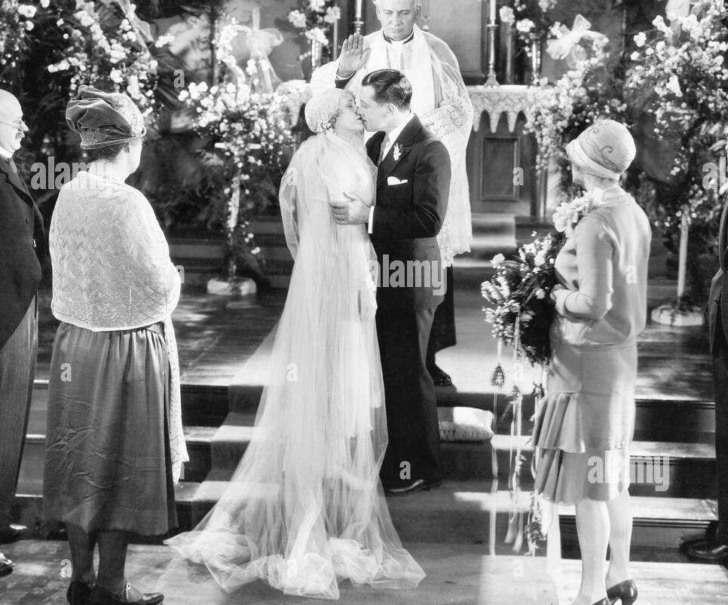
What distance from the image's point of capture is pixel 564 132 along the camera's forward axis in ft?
23.2

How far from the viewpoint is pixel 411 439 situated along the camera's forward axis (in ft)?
16.1

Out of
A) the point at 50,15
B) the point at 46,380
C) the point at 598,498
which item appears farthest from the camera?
the point at 50,15

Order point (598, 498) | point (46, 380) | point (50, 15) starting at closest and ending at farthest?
point (598, 498), point (46, 380), point (50, 15)

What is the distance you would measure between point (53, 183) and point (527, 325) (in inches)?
129

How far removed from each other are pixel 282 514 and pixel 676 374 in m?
2.09

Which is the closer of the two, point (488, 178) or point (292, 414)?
point (292, 414)

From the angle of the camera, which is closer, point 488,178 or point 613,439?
point 613,439

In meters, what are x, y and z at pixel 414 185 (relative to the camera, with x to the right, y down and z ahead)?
(0.20, -0.45, 4.71)

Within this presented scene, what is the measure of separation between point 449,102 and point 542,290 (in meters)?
1.42

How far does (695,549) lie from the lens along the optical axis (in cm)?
474

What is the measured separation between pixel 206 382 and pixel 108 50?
2.10 metres

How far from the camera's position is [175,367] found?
4.31 metres

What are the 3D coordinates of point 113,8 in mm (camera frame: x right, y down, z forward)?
(-1360, -1596, 6690)

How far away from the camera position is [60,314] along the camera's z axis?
13.9 ft

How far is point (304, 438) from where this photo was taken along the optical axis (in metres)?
4.69

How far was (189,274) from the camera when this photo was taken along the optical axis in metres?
7.45

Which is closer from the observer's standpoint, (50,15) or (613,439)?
(613,439)

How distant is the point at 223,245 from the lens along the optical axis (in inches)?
292

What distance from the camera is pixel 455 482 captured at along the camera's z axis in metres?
5.01

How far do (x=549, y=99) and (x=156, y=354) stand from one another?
143 inches

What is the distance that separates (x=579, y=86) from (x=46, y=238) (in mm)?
3104

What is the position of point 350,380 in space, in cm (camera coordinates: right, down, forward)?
(-5, 30, 472)
